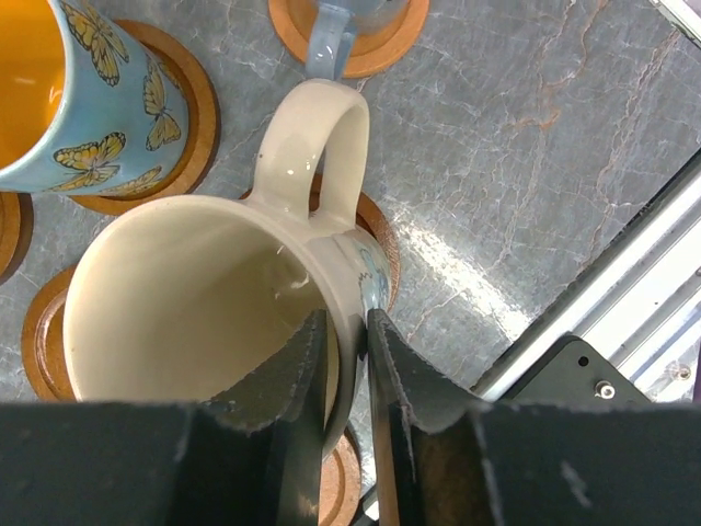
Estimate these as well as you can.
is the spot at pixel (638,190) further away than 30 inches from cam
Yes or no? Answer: No
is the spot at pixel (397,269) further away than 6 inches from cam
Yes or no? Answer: Yes
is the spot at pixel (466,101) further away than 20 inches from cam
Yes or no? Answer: No
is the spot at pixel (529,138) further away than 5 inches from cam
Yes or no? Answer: Yes
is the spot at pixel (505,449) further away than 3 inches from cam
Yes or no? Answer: No
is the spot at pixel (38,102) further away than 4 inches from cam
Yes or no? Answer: Yes
